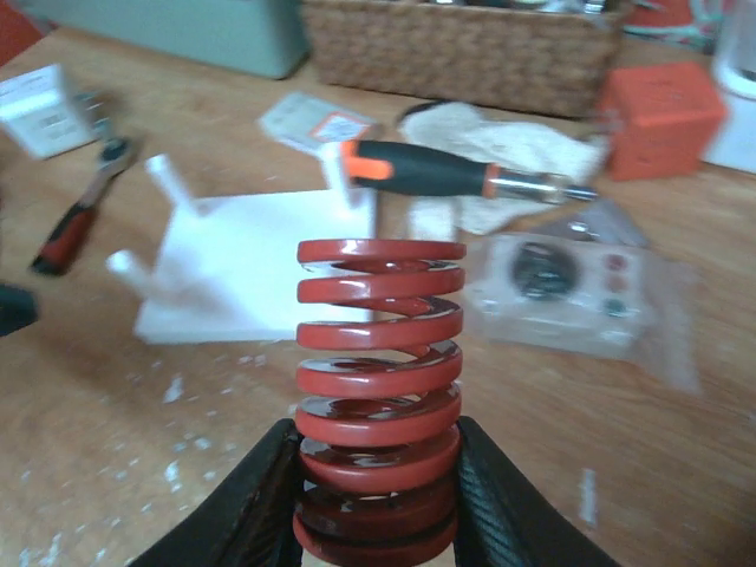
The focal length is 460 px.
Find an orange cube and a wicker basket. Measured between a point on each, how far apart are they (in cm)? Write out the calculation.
Orange cube: pixel (667, 109), depth ≈ 29.9 cm
Wicker basket: pixel (513, 59), depth ≈ 35.0 cm
Difference in the image plane ≈ 10.4 cm
Depth difference = 35.0 - 29.9 = 5.1 cm
Distance = √(difference in the image plane² + depth difference²) = √(10.4² + 5.1²) = 11.6 cm
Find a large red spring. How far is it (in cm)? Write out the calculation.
Pixel: (376, 504)
Opposite edges: (303, 402), (460, 404)
Span in pixels = √((460 - 303)² + (404 - 402)²) = 157 px
Physical span ≈ 2.9 cm
Depth = focal length × physical span / span in pixels = 460 × 2.9 / 157 = 8.5 cm
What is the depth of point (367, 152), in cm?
33.4
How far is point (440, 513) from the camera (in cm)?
7.9
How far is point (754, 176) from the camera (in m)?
0.334
